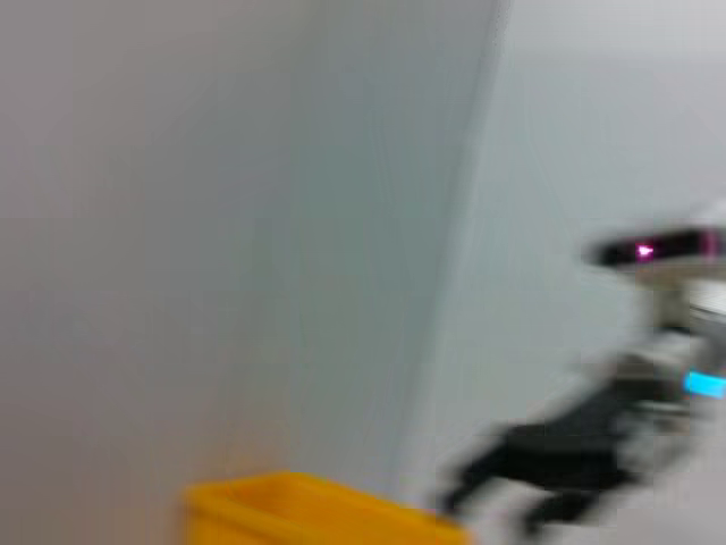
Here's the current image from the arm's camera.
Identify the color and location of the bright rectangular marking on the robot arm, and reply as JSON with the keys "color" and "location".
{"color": "light blue", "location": "right edge of the image"}
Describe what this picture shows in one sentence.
A blurry view shows a robot arm with a black gripper on the right, near a yellow bin at the bottom, with plain grey and whitish surfaces behind them.
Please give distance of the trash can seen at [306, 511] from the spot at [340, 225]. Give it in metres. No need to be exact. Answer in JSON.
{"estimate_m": 0.27}
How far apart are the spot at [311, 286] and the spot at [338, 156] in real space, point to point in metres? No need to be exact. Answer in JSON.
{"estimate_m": 0.13}
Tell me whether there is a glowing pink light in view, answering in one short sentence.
Yes, a small pink light is glowing on the dark bar at the right.
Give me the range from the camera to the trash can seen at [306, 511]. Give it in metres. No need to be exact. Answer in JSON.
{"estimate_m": 0.63}
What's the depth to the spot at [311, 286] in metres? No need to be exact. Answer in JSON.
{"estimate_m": 0.66}
